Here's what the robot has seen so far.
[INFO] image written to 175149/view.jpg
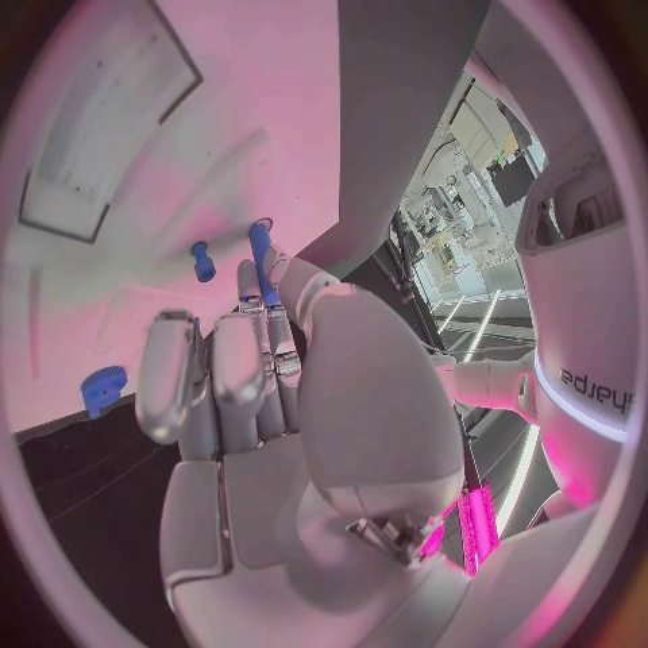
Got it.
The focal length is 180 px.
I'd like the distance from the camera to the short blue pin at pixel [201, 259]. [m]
0.102 m
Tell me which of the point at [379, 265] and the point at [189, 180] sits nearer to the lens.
the point at [189, 180]
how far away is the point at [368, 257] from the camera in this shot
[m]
0.600 m
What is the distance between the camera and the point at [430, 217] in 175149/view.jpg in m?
2.576 m
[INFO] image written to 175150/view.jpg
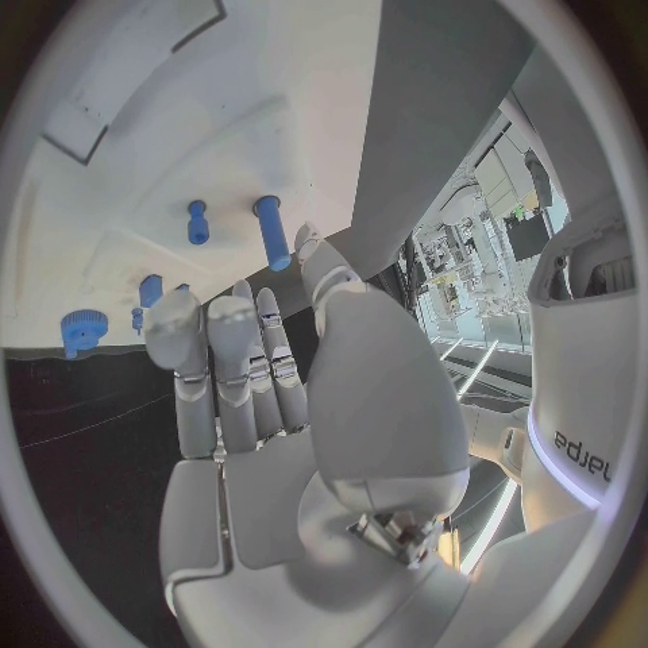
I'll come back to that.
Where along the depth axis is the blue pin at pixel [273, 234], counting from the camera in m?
0.116 m
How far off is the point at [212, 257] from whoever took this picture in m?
0.152 m
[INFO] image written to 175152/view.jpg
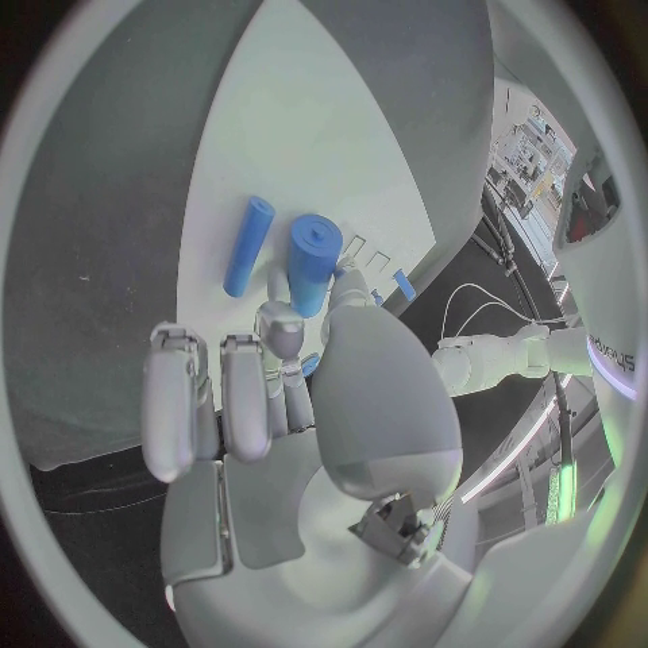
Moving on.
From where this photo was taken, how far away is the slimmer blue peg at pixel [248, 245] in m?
0.088 m
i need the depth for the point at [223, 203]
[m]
0.077 m
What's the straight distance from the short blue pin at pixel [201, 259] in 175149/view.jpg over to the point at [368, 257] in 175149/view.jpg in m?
0.577 m
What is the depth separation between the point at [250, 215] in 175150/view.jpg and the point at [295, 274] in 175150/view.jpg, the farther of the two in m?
0.179 m
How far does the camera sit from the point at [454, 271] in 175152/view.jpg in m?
0.602 m
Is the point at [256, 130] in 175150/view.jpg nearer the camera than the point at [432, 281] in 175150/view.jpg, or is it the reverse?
the point at [256, 130] in 175150/view.jpg
